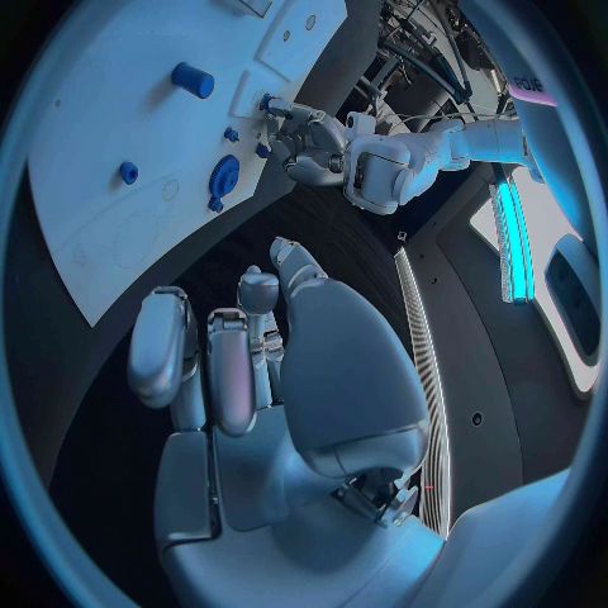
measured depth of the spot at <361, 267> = 1.69 meters
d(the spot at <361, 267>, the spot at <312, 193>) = 0.87 meters
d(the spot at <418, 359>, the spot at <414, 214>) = 2.16 meters
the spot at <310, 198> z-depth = 1.71 meters
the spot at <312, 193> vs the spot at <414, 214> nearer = the spot at <312, 193>
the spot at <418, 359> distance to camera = 1.53 meters
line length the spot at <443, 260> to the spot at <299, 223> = 2.00 meters
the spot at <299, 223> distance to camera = 1.35 meters
